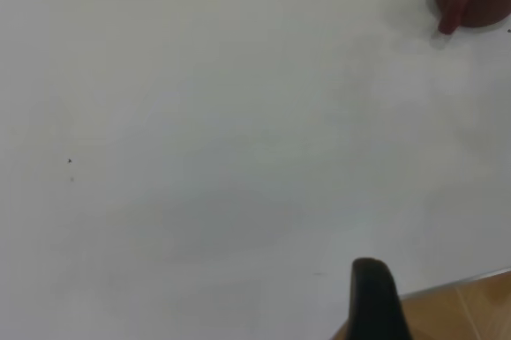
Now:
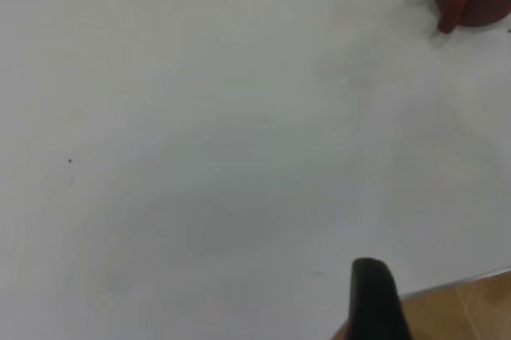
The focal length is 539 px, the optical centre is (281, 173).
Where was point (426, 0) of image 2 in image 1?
[427, 1]
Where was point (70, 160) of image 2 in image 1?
[70, 161]
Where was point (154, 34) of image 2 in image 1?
[155, 35]
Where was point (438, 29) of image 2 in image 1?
[439, 30]
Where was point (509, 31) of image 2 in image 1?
[509, 31]
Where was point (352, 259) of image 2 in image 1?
[352, 259]
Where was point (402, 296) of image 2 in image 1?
[402, 296]
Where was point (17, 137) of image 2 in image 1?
[18, 138]
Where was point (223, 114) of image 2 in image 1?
[224, 115]
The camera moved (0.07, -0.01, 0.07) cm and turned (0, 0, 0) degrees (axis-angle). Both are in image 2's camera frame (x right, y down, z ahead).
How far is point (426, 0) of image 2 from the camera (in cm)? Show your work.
In image 1: (427, 1)
Lens distortion: small
Corrected for the turn = (427, 1) rotated by (0, 0, 0) degrees = (427, 1)
Disparity in x = 427 - 426 = 1 px, too small to triangulate
Estimated depth ≈ 62.0 cm
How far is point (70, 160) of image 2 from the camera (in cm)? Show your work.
In image 1: (70, 161)
Lens distortion: small
Corrected for the turn = (70, 161) rotated by (0, 0, 0) degrees = (70, 161)
Disparity in y = 161 - 160 = 1 px, too small to triangulate
Estimated depth ≈ 53.8 cm
